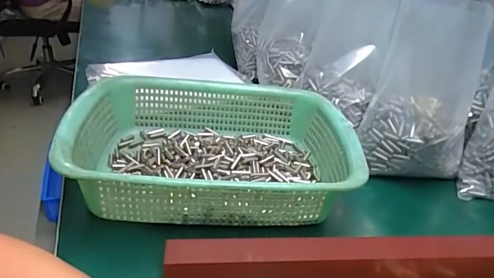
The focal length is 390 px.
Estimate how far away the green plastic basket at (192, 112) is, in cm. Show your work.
Endpoints: (49, 148), (368, 166)
Actual size ≈ 35.8 cm
Size in the image = sqrt((368 - 49)^2 + (166 - 148)^2) = 320 px
Distance = focal length * actual size / size in the image = 390 * 35.8 / 320 = 43.6 cm
